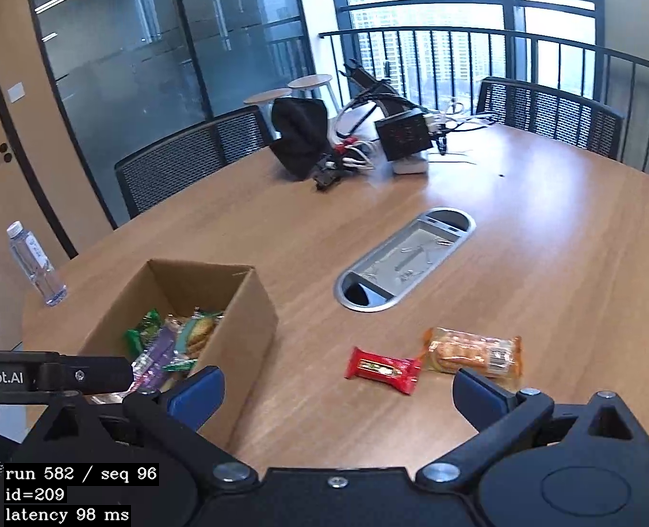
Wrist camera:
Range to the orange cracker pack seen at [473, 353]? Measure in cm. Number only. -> 31.1
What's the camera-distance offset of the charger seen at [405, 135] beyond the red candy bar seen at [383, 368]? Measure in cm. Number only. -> 26.1
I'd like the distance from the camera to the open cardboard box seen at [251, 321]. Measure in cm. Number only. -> 33.8
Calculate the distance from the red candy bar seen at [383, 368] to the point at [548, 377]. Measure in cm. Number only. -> 17.3
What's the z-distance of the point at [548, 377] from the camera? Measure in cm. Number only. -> 29.5
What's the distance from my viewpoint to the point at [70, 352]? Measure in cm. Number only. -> 44.2
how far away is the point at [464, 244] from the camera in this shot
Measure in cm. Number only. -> 47.6
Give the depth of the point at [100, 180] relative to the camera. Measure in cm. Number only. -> 173.2
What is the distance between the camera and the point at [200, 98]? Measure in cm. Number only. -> 193.5
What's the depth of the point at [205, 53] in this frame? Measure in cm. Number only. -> 181.9
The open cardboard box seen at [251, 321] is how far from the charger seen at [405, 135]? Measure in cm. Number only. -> 43.4
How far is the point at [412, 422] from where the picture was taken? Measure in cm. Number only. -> 29.5
